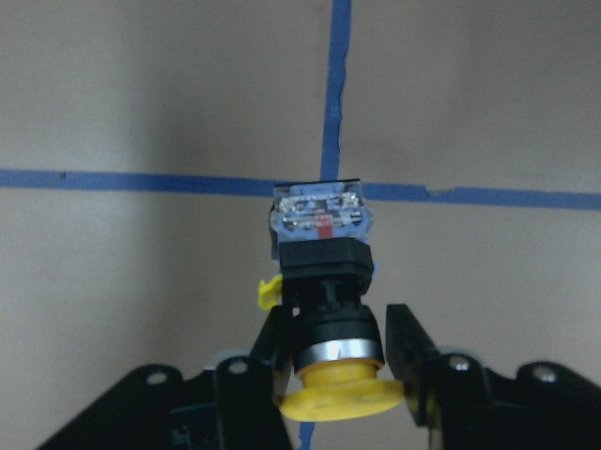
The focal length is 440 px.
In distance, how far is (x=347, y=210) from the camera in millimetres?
160

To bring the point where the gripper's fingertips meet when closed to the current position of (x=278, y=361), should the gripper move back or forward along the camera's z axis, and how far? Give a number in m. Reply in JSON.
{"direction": "back", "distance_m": 0.033}

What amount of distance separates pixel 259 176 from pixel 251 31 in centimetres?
7.4

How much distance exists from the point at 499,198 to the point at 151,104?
195 mm

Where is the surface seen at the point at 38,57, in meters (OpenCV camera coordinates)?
(-0.135, -0.083, 0.219)

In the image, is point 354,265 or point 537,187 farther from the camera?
point 537,187

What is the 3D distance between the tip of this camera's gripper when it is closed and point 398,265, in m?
0.10

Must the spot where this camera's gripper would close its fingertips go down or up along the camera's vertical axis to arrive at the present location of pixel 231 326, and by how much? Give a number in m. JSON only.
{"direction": "down", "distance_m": 0.021}

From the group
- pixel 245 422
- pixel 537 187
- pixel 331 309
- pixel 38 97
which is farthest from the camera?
pixel 537 187

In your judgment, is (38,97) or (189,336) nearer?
(38,97)

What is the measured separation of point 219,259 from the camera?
0.803 ft

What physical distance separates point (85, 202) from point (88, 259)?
1.25 inches

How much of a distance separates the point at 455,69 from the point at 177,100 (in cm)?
14.7

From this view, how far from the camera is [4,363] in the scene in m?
0.25

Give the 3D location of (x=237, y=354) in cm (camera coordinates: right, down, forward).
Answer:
(-1.9, 3.5, 11.6)

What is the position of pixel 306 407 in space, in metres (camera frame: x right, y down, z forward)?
(0.000, 0.054, 0.129)

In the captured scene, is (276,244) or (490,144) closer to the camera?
(276,244)

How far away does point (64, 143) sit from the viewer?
228 millimetres

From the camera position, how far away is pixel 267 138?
23.3 centimetres

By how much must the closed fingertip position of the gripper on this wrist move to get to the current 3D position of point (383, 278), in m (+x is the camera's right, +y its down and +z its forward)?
(0.032, -0.007, 0.094)

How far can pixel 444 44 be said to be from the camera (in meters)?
0.23

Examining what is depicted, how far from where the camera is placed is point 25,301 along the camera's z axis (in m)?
0.24

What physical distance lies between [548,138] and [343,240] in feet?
0.52

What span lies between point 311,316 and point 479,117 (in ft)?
0.52

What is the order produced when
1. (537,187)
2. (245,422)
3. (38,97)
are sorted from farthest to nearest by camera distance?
1. (537,187)
2. (38,97)
3. (245,422)

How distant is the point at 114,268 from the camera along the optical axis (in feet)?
0.79

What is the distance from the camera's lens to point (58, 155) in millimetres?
228
